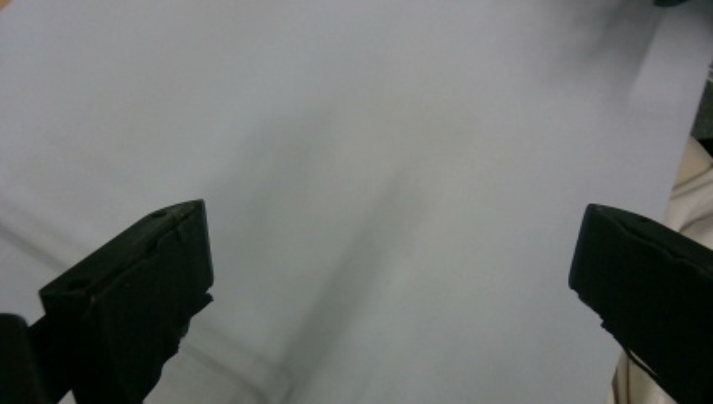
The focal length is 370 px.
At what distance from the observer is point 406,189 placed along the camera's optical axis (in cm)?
24.8

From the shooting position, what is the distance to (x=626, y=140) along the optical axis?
0.27 m

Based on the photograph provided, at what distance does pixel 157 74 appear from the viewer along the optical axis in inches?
10.20

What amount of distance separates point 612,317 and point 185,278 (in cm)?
9.2

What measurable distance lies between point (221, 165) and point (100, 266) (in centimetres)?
19.0

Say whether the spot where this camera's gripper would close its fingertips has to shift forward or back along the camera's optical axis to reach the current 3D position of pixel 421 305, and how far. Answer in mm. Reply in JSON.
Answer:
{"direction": "forward", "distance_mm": 113}

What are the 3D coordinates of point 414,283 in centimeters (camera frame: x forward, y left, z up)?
(23.0, -3.8, -5.2)

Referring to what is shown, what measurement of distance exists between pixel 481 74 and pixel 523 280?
0.16m

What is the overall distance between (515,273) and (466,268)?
0.03 meters

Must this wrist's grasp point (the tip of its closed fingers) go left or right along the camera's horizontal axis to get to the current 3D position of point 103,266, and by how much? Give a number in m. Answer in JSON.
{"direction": "left", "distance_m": 0.054}

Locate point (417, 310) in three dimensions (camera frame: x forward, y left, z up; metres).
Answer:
(0.225, -0.039, -0.067)

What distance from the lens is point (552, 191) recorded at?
0.842 feet

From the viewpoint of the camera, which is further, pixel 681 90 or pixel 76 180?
pixel 681 90

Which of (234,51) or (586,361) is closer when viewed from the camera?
(586,361)

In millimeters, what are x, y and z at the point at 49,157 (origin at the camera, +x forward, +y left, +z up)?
(235, 199, 29)

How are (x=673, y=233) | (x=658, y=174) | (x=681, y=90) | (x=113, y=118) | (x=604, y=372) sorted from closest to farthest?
(x=673, y=233) < (x=604, y=372) < (x=113, y=118) < (x=658, y=174) < (x=681, y=90)

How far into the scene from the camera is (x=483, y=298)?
0.755 ft

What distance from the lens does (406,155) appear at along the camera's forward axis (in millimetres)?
256

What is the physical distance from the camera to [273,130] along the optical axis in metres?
0.25

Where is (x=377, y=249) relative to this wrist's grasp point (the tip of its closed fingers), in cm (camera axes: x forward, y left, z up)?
(12.2, -0.4, -2.4)

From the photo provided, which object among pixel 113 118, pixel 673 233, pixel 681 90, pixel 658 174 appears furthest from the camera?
pixel 681 90

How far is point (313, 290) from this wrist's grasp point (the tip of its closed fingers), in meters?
0.13

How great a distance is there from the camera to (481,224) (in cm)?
24.5

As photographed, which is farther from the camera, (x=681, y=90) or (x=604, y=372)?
(x=681, y=90)

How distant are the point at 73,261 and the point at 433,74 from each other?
0.27 metres

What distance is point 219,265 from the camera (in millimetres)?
223

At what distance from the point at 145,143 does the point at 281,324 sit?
15.0 cm
